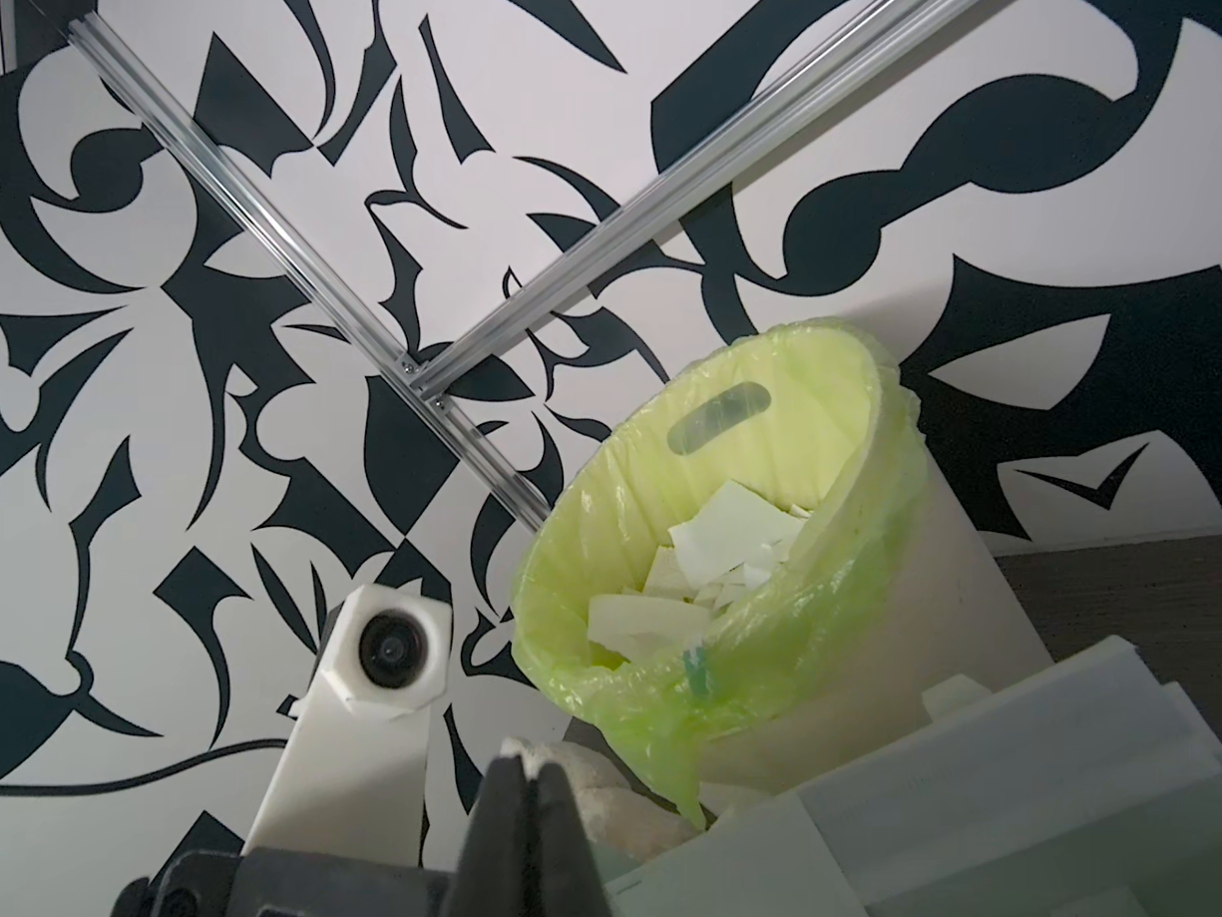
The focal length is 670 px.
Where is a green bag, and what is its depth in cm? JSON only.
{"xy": [794, 413], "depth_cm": 48.2}
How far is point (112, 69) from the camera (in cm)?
75.3
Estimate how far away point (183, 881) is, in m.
0.150
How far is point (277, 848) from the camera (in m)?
0.163
